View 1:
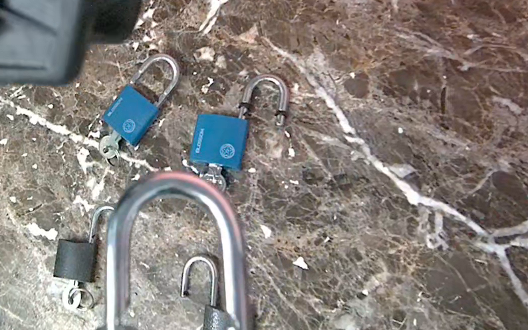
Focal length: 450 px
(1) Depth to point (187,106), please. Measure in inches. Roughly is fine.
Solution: roughly 14 inches
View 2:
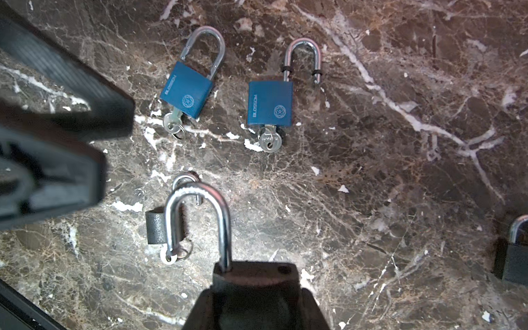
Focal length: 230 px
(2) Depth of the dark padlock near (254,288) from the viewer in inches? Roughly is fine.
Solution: roughly 3 inches
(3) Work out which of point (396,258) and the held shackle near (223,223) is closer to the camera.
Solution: the held shackle near (223,223)
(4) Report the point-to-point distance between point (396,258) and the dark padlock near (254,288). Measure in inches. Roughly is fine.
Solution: roughly 7 inches
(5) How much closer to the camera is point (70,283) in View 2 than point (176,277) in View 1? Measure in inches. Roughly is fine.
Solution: 4 inches
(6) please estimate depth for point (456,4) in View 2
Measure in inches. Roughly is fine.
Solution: roughly 8 inches
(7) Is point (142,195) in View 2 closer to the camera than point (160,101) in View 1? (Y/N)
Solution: Y
